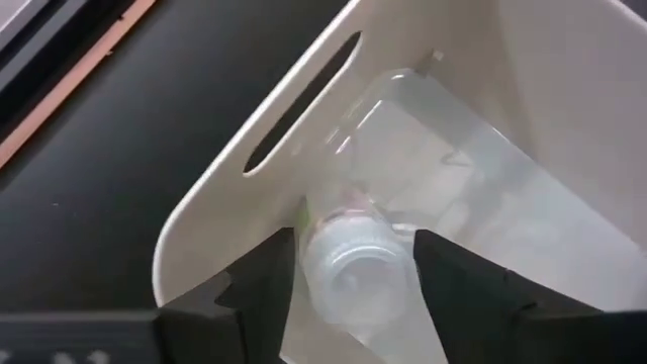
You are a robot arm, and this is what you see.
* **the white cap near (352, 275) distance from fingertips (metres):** 0.014
